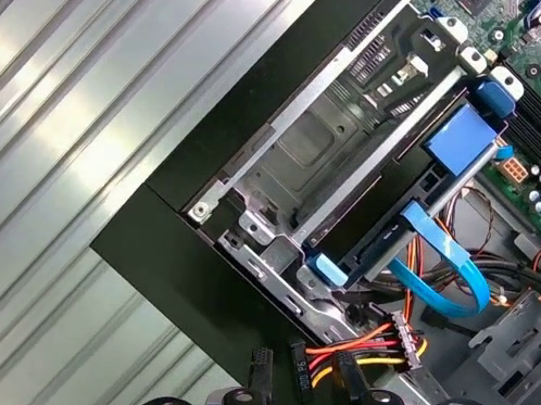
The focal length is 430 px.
what depth is the point at column 445, row 66 at
=> ~19.8 cm
what depth is the point at column 453, row 123 at
=> ~18.6 cm
what depth is the point at column 427, row 174 at
=> ~19.4 cm
what depth is the point at column 113, row 347 at
=> ~36.0 cm
what depth is the point at column 376, row 27 at
=> ~17.6 cm
